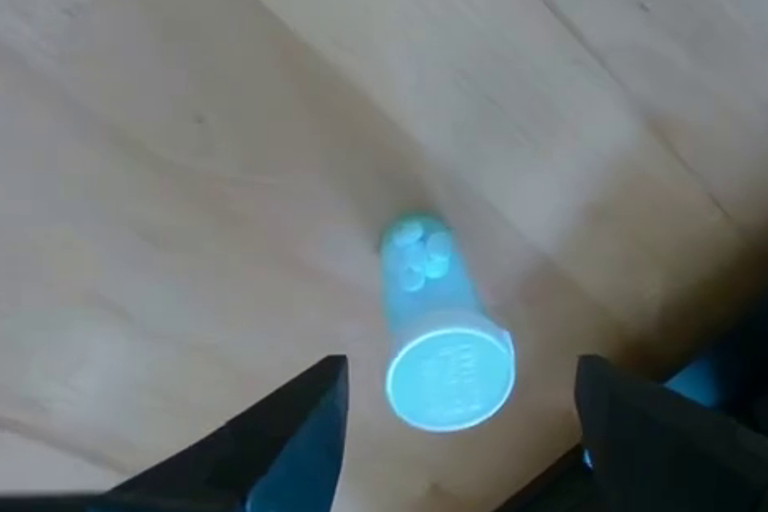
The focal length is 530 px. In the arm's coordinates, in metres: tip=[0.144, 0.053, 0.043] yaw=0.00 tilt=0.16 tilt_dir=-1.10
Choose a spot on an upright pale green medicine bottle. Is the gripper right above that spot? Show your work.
Upright pale green medicine bottle: at (442, 345)
Where the gripper would land: (474, 362)
Offset right in the picture ≈ -0.006 m
Offset up in the picture ≈ 0.005 m
Picture right, in the arm's axes = (cos(yaw), sin(yaw)) = (cos(0.00), sin(0.00)) = (1.000, 0.000)
Picture up, in the arm's axes = (-sin(yaw), cos(yaw)) = (0.000, 1.000)
Move = offset right × picture right + offset up × picture up = -0.006 × (1.000, 0.000) + 0.005 × (0.000, 1.000) = (-0.006, 0.005) m
Goal = tip + move = (0.144, 0.053) + (-0.006, 0.005) = (0.138, 0.058) m
Distance to move = √((-0.006)² + 0.005²) = 0.008 m
Lined up (within 0.02 m)? 0.008 < 0.02, so yes
